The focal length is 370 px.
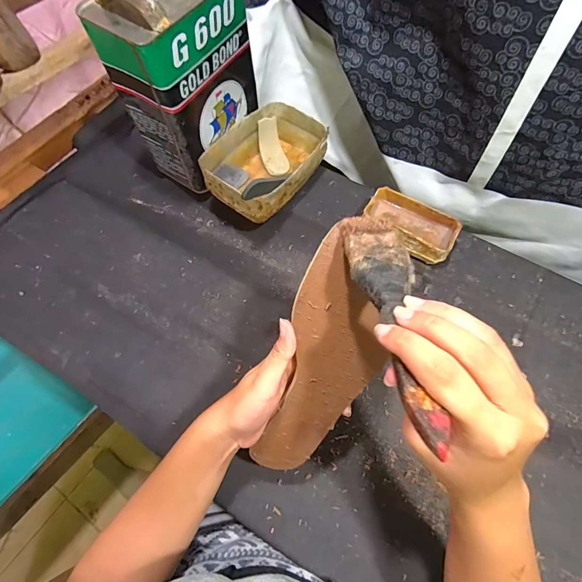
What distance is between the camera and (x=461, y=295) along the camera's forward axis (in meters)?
0.50

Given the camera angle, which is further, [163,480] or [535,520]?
[535,520]

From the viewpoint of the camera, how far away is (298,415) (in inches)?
12.55

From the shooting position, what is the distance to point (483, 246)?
1.719 feet

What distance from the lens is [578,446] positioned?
431 millimetres

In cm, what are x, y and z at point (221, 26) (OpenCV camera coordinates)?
(-8.1, -30.8, 43.0)

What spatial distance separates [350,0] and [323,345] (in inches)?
21.22

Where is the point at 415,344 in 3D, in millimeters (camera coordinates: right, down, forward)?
(62, 26, 184)

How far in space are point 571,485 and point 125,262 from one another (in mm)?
599

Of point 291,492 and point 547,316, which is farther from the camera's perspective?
point 547,316

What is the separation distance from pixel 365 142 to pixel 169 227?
1.499 feet

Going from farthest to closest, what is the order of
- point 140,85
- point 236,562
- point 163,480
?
point 140,85, point 236,562, point 163,480

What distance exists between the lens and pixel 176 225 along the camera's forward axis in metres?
0.58

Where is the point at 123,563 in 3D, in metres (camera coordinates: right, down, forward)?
(-0.133, 0.217, 0.308)

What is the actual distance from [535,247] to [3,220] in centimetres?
90.6

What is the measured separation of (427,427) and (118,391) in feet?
1.27

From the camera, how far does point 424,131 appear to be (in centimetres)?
61.6

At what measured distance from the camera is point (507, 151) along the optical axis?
0.56 m

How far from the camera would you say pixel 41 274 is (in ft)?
1.73

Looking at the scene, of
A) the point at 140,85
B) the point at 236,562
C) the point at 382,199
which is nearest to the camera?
the point at 236,562

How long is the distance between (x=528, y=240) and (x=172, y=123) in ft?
2.15

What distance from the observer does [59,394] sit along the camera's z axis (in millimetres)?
697

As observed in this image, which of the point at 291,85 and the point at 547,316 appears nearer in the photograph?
the point at 547,316
